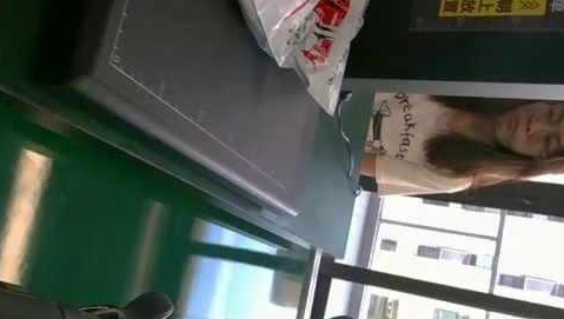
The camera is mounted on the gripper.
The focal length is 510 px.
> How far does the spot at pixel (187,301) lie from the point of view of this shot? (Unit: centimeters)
57.0 centimeters.
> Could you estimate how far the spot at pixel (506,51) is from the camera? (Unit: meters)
0.521 meters.
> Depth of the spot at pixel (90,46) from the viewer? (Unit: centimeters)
27.2 centimeters.
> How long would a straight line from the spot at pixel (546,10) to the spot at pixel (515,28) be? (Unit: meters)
0.031 meters.
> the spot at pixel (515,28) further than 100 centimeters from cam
No.
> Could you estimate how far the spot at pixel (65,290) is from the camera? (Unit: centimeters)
39.3 centimeters.
